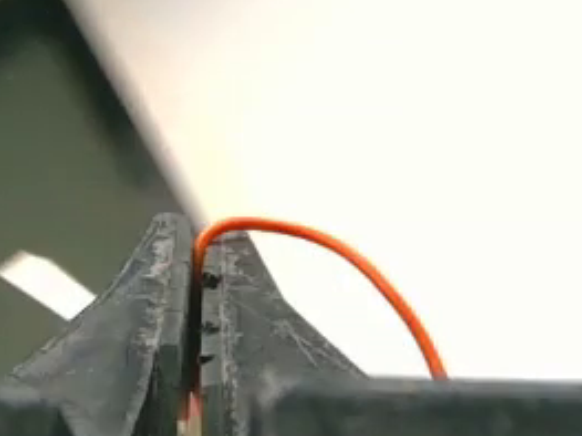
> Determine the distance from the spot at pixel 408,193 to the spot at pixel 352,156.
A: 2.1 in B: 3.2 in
B
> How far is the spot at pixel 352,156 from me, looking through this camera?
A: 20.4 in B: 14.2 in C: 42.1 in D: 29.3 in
C
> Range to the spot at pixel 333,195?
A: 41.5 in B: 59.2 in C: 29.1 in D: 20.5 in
A
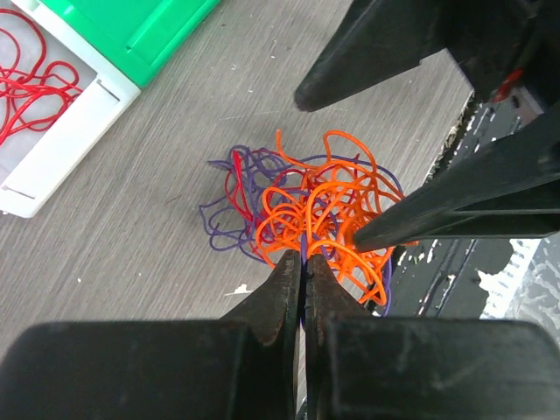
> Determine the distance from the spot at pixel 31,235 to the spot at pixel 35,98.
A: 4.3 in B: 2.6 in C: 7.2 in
A
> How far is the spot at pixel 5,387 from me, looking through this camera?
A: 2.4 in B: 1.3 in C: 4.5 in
B
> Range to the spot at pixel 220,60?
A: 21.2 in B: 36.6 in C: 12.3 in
C
